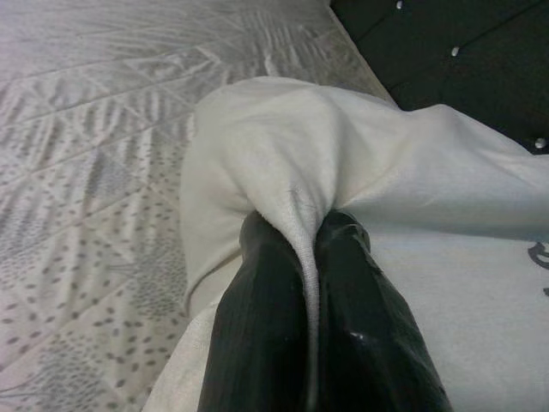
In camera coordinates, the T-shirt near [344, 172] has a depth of 4 inches.
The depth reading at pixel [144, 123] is 23 inches.
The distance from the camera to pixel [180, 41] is 32 inches.
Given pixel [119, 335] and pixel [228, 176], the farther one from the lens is pixel [119, 335].
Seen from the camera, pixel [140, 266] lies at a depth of 16 inches.
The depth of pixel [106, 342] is 14 inches.
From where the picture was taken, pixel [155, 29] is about 32 inches away.
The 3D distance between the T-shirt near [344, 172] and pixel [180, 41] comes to 33 inches.
